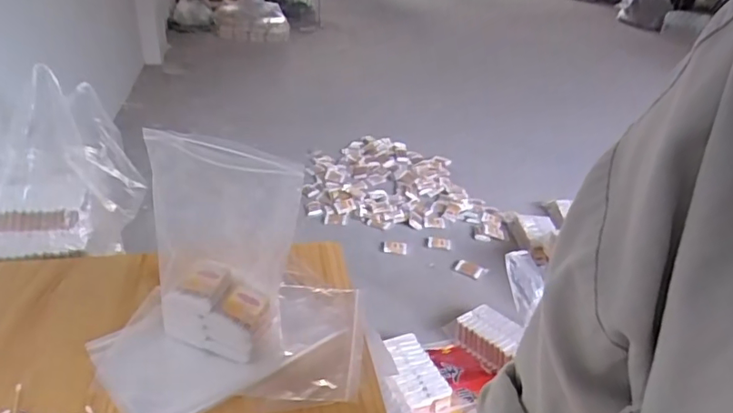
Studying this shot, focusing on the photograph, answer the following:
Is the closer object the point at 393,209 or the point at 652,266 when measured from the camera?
the point at 652,266

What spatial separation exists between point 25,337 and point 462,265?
136.9 cm

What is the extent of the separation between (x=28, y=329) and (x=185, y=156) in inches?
13.26

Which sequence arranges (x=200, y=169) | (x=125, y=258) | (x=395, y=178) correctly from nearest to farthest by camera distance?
(x=200, y=169)
(x=125, y=258)
(x=395, y=178)

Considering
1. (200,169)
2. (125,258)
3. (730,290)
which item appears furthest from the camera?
(125,258)

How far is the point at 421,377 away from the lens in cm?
123.1

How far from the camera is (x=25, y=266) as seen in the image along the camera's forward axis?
2.429 feet

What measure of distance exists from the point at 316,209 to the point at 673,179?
191.8 cm

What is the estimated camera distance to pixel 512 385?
0.320m

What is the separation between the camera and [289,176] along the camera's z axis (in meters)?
0.544

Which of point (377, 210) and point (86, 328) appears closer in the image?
point (86, 328)

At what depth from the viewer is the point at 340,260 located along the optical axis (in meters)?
0.827

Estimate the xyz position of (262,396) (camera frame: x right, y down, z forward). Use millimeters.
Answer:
(-112, 204, 570)

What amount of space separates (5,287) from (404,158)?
6.654 feet

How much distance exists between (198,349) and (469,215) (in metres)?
1.592

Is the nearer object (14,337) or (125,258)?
(14,337)

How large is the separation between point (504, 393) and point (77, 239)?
1.219m

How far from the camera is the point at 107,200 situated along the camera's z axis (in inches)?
54.86

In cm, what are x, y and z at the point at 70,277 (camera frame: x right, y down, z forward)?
(-41.2, 9.9, 73.7)

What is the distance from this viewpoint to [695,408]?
183 mm

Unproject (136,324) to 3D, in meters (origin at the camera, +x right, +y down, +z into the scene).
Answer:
(-0.286, 0.147, 0.659)

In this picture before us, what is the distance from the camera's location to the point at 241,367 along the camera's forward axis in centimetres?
60.9

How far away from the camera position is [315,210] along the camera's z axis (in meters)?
2.082
